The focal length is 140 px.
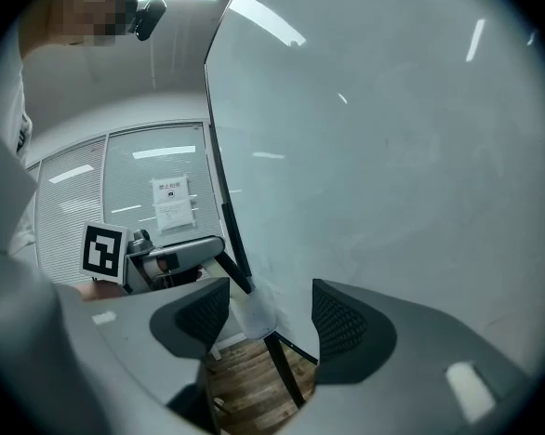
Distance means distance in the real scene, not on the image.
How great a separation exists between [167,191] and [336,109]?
136.8 cm

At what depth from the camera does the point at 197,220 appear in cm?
115.4

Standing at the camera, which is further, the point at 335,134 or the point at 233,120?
the point at 233,120

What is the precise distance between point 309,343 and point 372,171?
252 mm

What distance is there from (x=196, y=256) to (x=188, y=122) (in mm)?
1696

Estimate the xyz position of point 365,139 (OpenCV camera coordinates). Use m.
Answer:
(0.065, -0.054, 0.080)

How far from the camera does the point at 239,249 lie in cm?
30.1

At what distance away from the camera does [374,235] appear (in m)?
0.091

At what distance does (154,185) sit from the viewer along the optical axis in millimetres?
1000

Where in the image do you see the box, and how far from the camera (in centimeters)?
(256,312), 20.9 centimeters

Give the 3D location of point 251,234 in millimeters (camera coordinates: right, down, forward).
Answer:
(-38, 31, 251)

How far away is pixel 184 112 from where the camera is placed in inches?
47.22

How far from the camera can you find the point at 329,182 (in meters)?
0.113

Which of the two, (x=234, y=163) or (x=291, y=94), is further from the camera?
(x=234, y=163)

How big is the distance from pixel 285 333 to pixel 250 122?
0.374 metres

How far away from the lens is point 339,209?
0.362 feet

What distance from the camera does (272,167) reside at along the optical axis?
16.7 centimetres

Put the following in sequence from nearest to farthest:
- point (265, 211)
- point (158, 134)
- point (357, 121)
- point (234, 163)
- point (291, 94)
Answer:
point (357, 121), point (291, 94), point (265, 211), point (234, 163), point (158, 134)
